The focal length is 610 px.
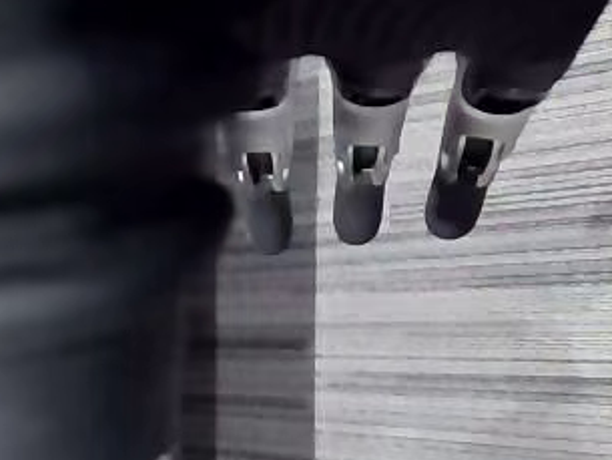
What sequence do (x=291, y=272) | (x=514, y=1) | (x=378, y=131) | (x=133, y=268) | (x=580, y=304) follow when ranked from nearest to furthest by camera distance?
(x=133, y=268) < (x=514, y=1) < (x=378, y=131) < (x=580, y=304) < (x=291, y=272)

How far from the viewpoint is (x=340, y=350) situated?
67.0cm

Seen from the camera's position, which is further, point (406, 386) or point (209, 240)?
point (406, 386)

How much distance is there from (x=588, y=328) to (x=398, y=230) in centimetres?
21.4

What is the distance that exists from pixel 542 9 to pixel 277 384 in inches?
26.07

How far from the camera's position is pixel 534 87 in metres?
0.105

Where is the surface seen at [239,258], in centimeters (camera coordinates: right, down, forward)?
(-8.2, 3.6, 75.4)

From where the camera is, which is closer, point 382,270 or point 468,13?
point 468,13

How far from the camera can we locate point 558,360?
54.8 cm

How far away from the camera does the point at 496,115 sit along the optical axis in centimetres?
12.2

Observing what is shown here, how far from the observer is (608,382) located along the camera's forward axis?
1.723ft

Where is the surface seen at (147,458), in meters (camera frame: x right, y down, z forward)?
(-0.017, 0.024, 0.063)

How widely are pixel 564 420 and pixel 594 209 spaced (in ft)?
0.641

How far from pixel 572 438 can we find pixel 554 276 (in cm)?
15.2

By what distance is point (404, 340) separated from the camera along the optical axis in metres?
0.631

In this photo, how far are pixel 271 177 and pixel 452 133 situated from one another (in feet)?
0.137

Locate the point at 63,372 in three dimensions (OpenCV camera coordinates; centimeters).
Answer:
(-2.2, 1.3, 5.4)

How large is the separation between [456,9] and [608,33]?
0.570 metres

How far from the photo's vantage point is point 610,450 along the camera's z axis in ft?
1.693

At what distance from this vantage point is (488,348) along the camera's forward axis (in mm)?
584

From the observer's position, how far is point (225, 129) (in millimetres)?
119

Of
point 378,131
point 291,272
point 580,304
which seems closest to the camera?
point 378,131

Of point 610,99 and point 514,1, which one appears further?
point 610,99
